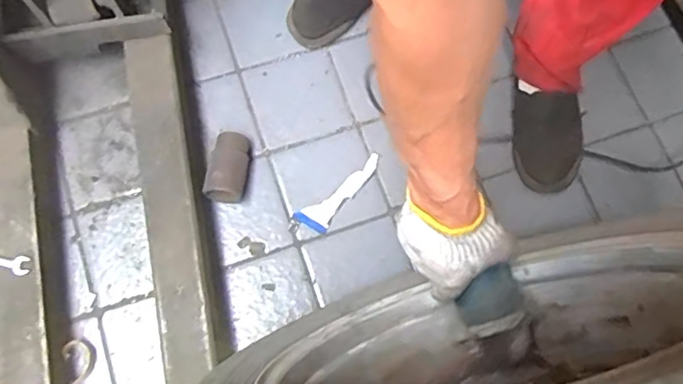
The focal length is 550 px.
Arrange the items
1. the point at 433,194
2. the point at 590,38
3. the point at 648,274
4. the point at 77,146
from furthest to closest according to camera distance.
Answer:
the point at 77,146 > the point at 590,38 > the point at 648,274 > the point at 433,194

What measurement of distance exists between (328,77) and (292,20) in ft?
0.359

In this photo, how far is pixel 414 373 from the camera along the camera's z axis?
65.7 cm

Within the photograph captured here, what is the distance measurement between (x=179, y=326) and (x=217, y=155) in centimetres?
25.1

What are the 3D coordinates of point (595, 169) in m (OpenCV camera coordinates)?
(0.408, -0.036, 0.880)

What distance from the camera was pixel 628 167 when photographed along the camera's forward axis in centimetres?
88.7

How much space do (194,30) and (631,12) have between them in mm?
667

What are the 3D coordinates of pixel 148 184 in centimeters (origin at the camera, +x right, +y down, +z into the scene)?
(-26.8, -1.1, 76.2)

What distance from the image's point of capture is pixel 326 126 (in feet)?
2.910

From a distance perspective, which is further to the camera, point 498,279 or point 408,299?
point 408,299

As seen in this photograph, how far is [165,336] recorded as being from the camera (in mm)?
707

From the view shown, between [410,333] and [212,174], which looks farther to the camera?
[212,174]

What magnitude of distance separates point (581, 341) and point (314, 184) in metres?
0.437

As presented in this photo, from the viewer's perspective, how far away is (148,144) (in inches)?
30.45

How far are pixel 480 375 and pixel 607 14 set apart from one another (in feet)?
1.657

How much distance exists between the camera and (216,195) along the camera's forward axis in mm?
813

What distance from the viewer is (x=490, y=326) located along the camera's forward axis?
567 millimetres

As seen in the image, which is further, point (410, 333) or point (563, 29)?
point (563, 29)

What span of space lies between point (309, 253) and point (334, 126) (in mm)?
210

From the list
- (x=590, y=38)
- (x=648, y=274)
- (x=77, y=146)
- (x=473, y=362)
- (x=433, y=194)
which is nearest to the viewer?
(x=433, y=194)

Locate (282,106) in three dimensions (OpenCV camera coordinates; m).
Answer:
(-0.097, -0.141, 0.902)

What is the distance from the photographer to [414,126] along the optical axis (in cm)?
39.1

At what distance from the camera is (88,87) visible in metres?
0.884
